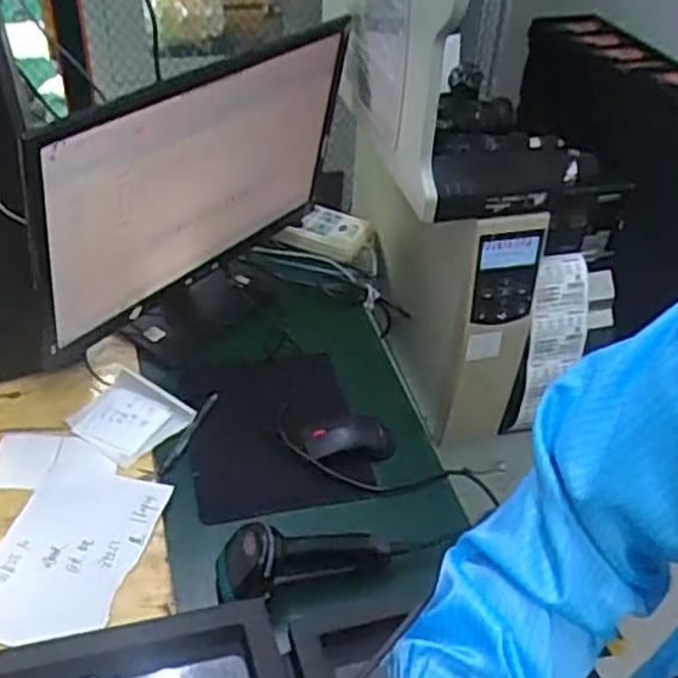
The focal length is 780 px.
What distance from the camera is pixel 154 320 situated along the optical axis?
3.506 feet

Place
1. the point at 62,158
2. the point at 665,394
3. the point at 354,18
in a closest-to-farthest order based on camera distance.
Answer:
the point at 665,394
the point at 62,158
the point at 354,18

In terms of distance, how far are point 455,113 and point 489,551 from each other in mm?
754

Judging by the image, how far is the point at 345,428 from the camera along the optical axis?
92.2 cm

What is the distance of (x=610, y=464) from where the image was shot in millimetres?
391

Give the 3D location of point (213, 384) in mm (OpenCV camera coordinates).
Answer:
(-162, 59, 997)

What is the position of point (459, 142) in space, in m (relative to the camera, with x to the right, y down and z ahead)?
(0.143, -0.233, 0.928)

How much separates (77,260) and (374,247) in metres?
0.548

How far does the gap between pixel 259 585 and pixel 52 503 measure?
0.261m

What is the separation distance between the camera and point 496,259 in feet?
3.039

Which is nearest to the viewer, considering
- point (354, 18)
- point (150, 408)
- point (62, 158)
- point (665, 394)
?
point (665, 394)

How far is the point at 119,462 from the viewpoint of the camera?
0.878 m

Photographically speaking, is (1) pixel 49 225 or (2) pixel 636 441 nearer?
(2) pixel 636 441

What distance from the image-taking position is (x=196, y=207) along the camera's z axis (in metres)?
0.997

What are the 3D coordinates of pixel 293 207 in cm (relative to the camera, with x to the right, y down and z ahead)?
(-7.0, -20.2, 119.4)

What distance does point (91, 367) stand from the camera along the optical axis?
99.3 cm

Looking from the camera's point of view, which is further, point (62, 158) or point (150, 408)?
point (150, 408)

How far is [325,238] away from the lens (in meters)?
1.273

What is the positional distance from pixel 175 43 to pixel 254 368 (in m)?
0.967

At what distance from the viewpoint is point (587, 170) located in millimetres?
1112

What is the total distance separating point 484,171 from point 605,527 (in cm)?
57.2

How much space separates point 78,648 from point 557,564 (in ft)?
1.117

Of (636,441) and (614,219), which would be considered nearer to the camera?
(636,441)
